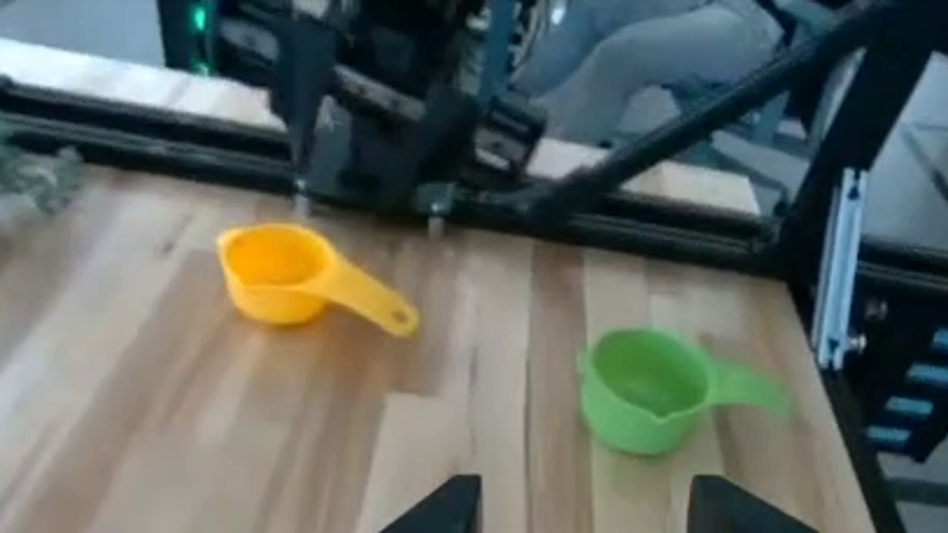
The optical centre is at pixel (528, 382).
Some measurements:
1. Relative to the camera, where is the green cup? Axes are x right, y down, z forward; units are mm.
(84, 1, 499)
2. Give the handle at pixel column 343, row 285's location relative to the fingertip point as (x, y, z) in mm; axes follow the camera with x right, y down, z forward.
(-129, -81, 381)
